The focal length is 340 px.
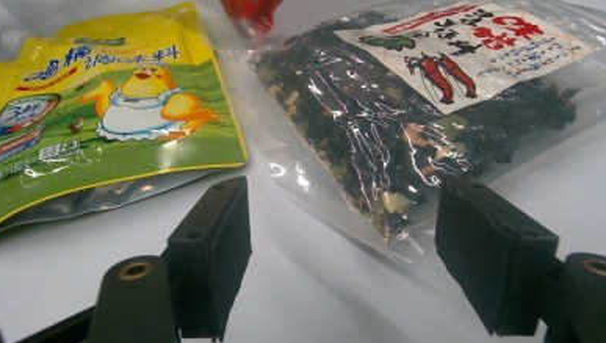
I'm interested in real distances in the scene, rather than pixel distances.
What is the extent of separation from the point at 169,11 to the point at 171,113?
0.147 meters

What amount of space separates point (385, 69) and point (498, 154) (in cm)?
7.1

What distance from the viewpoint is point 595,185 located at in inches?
6.27

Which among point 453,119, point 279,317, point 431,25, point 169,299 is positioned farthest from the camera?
point 431,25

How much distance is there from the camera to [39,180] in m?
0.157

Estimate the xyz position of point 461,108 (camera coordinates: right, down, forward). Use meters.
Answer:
(0.075, -0.030, 0.159)

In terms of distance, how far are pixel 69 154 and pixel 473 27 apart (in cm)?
23.8

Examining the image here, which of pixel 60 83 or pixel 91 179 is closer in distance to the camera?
pixel 91 179

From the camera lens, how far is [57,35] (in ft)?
0.875

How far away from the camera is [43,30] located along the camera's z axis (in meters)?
0.303

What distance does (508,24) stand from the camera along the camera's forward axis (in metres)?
0.212

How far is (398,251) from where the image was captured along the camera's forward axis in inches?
5.70

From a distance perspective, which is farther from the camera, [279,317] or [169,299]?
[279,317]

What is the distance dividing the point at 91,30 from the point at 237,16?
114mm

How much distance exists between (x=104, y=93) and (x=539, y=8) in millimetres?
289

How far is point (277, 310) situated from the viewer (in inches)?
5.21

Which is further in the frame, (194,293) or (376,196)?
(376,196)

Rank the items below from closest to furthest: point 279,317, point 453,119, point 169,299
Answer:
point 169,299 < point 279,317 < point 453,119

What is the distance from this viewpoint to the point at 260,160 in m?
0.186

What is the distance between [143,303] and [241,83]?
0.641 ft

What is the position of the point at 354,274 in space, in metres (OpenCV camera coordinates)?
(0.021, 0.043, 0.140)

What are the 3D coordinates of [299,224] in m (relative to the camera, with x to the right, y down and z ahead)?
(-0.001, 0.025, 0.157)

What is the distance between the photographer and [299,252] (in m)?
0.148
